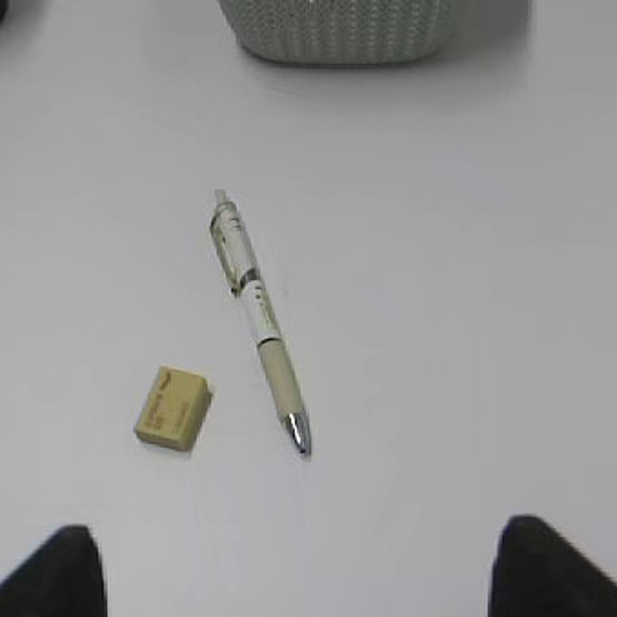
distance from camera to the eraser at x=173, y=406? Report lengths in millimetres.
371 mm

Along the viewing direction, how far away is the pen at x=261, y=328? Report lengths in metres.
0.393 m

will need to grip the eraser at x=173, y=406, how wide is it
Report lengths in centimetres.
2.4 cm

